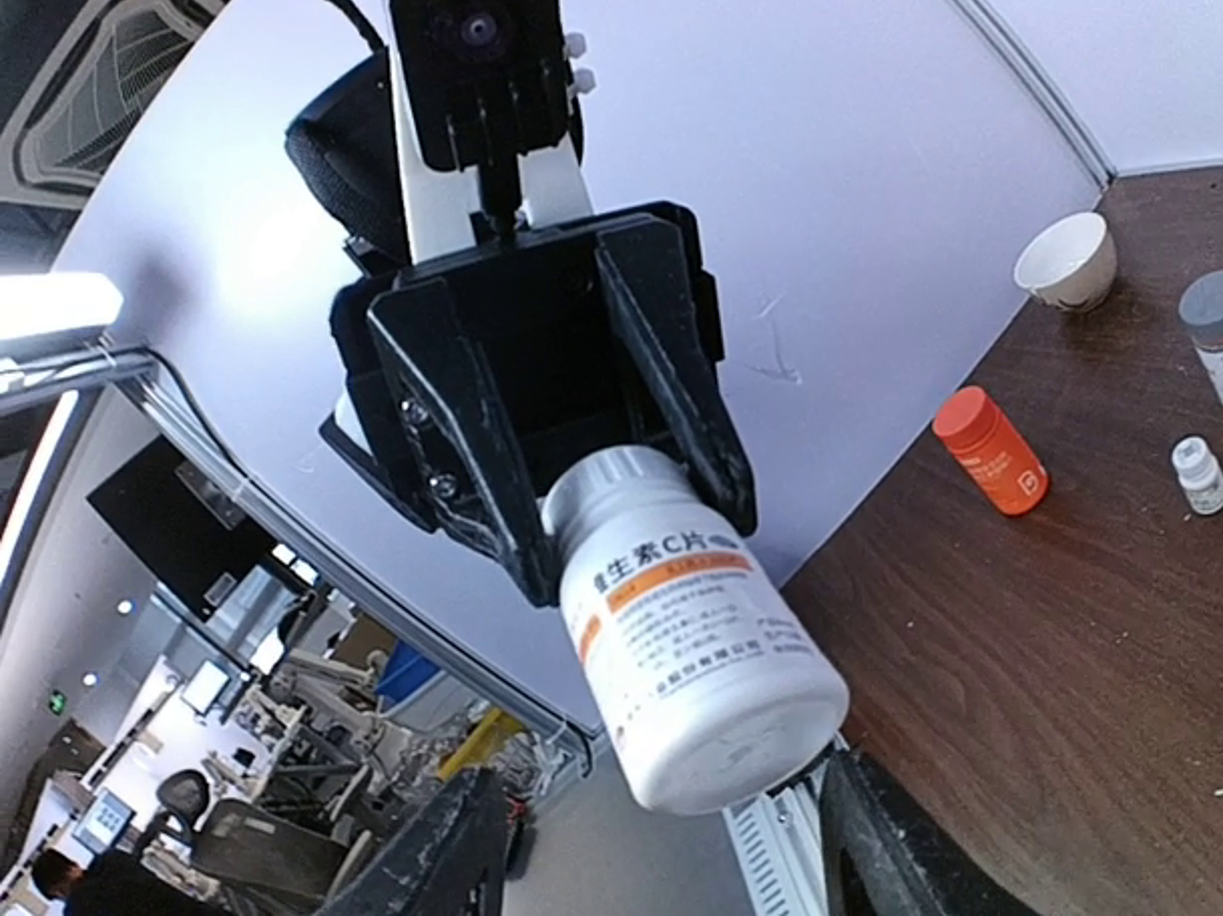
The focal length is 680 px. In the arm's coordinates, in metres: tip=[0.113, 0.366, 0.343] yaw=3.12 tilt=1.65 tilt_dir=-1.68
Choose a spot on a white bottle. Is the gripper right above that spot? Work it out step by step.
White bottle: at (1197, 469)
Going straight down, the gripper lands at: (663, 794)
Gap right in the image: about 0.199 m
Gap up in the image: about 0.242 m
Image right, in the arm's axes = (cos(yaw), sin(yaw)) = (cos(3.12), sin(3.12)) = (-1.000, 0.022)
Image up, in the arm's axes = (-sin(yaw), cos(yaw)) = (-0.022, -1.000)
Move = gap right * image right + gap up * image up = 0.199 * (-1.000, 0.022) + 0.242 * (-0.022, -1.000) = (-0.204, -0.238) m
New position = tip + move = (0.113, 0.366) + (-0.204, -0.238) = (-0.091, 0.128) m
Distance to move = sqrt((-0.204)^2 + (-0.238)^2) = 0.313 m
Lined up (within 0.02 m)? 0.313 >= 0.02, so no
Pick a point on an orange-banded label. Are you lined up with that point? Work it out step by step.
Orange-banded label: at (675, 569)
Going straight down, the gripper lands at: (663, 794)
Gap right in the image: about 0.025 m
Gap up in the image: about 0.012 m
Image right, in the arm's axes = (cos(yaw), sin(yaw)) = (cos(3.12), sin(3.12)) = (-1.000, 0.022)
Image up, in the arm's axes = (-sin(yaw), cos(yaw)) = (-0.022, -1.000)
Move = gap right * image right + gap up * image up = 0.025 * (-1.000, 0.022) + 0.012 * (-0.022, -1.000) = (-0.025, -0.011) m
New position = tip + move = (0.113, 0.366) + (-0.025, -0.011) = (0.088, 0.355) m
Distance to move = sqrt((-0.025)^2 + (-0.011)^2) = 0.027 m
Lined up (within 0.02 m)? 0.027 >= 0.02, so no
